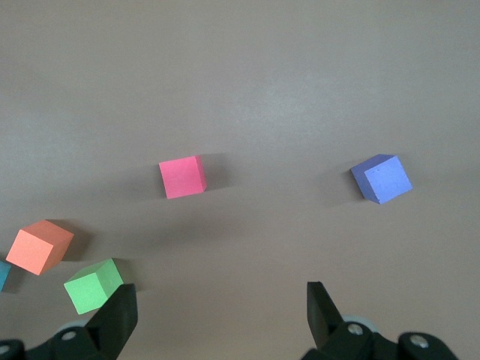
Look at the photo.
The red block at (182, 174): lateral and vertical shift needed to align the TCP? Roughly is fine. Don't use digits.
Left: eight centimetres / up: four centimetres
Is the separation between the green block at (94, 284) and the tool tip below 25 centimetres? (yes/no)
No
Along the gripper's pointing direction, how far is the fingertip plane from the orange block at (40, 244)? Roughly is fine. Don't use digits.
Thirty centimetres
How far off are the gripper fingertips from the purple cube at (380, 176)? Roughly is fine. Don't use digits.
Thirty-eight centimetres
How far forward must the end effector still travel before its fingertips draw level with the red block at (182, 174)? Roughly is fine. Don't use digits.
Thirty centimetres
Give the horizontal offset in the image from the fingertips to the orange block at (40, 244). Roughly is fine. Don't use digits.
Left: thirty-one centimetres
